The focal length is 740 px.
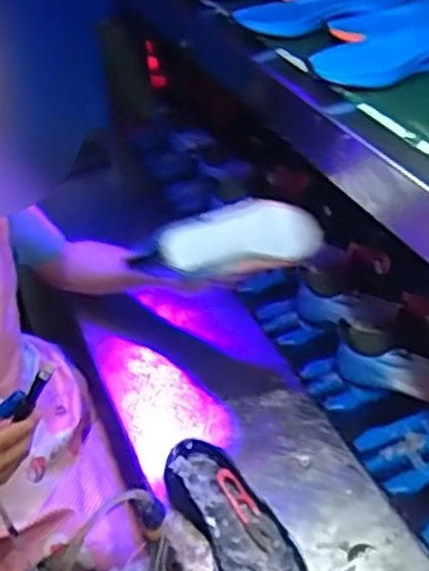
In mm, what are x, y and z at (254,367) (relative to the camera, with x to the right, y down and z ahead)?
(57, 116, 1065)

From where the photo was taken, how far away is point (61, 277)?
3.858 ft

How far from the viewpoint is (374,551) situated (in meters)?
0.845

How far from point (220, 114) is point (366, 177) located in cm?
80.6

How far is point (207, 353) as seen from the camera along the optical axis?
3.540 feet

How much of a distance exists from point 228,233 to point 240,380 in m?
0.239

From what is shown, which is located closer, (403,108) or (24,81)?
(403,108)

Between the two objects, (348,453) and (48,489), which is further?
(48,489)

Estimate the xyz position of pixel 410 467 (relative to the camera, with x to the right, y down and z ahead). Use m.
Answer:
(0.250, 0.231, 0.975)

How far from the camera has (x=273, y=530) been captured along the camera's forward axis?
0.851 meters

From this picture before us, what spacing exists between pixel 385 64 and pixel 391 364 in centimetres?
40.4

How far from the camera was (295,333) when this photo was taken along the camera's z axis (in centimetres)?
117.4

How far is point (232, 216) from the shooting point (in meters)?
0.924

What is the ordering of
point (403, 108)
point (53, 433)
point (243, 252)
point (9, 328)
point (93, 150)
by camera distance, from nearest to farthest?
1. point (403, 108)
2. point (243, 252)
3. point (9, 328)
4. point (53, 433)
5. point (93, 150)

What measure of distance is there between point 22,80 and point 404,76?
100.1 centimetres

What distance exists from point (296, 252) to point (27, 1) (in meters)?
0.958

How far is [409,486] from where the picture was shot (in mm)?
965

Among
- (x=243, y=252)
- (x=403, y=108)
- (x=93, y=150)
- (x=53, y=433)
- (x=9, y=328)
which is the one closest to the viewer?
(x=403, y=108)

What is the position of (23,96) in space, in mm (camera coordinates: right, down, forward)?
(-425, -419, 1610)

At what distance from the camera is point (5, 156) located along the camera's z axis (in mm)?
1611

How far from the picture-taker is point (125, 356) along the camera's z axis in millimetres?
1127

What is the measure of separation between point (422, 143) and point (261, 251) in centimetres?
25.2
